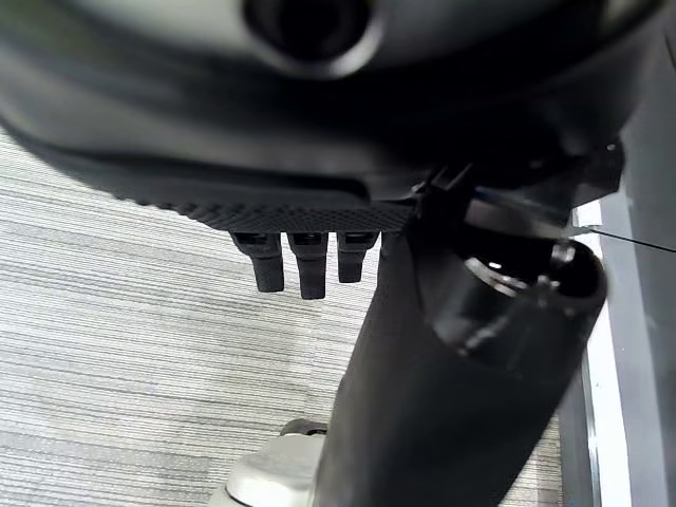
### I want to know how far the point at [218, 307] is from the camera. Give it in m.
0.585 metres

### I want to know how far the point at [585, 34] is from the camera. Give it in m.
0.041 metres

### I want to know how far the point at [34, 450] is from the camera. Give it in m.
0.485 metres

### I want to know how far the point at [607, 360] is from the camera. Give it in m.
0.515 metres

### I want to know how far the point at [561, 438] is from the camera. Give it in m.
0.597 metres

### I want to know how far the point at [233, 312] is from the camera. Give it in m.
0.587 metres

